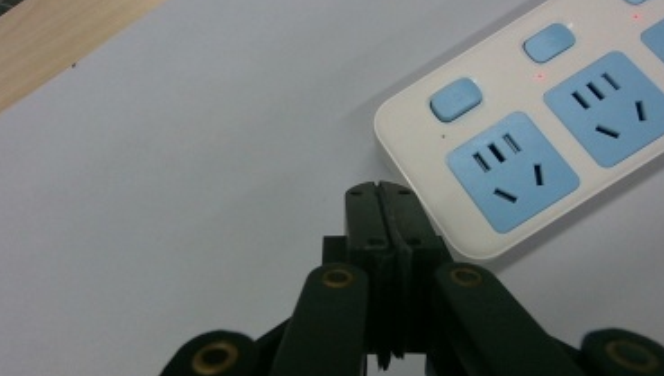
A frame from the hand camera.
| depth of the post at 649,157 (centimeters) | no post in this image |
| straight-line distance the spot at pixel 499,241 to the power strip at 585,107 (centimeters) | 5.9 |
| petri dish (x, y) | not visible |
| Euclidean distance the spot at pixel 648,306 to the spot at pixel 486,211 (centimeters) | 7.7 |
